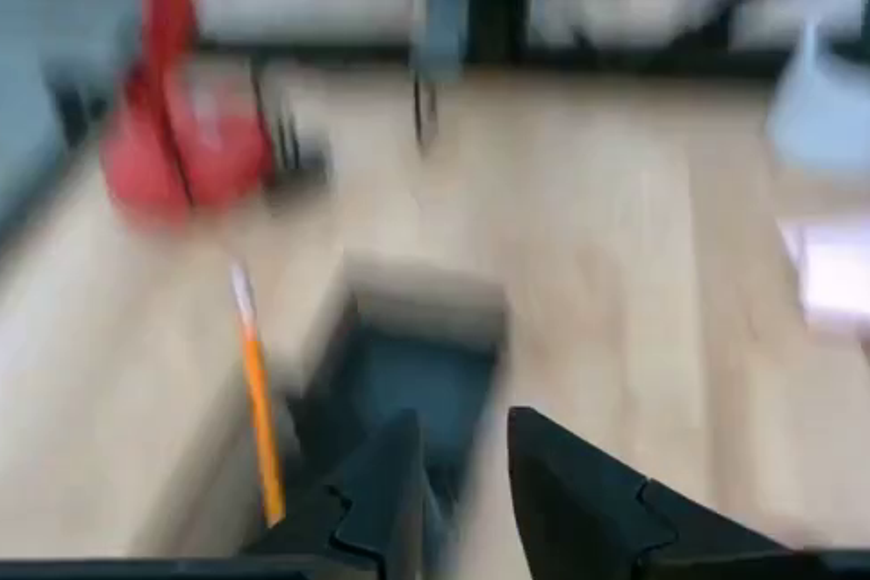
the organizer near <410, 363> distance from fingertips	26.4 cm
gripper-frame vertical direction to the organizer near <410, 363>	down
